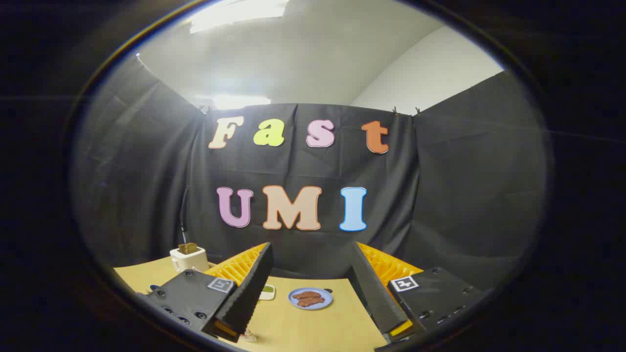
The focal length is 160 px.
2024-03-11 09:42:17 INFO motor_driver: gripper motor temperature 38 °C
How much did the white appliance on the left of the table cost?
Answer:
The photo can't tell me what it cost.
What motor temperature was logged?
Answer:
38 °C
If I'm looking through this camera, how far away is point [378, 238]?
Answer:
The depth is 90.5 centimeters.
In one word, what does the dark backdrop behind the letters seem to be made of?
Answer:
Fabric
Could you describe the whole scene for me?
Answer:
A wide, round fisheye view shows a light wooden table in front of dark hanging curtains with colourful letters on them. A blue plate with brown pieces of food sits on the table, and a white toaster-like appliance stands to the left. Two black and yellow gripper fingers reach in from the bottom.
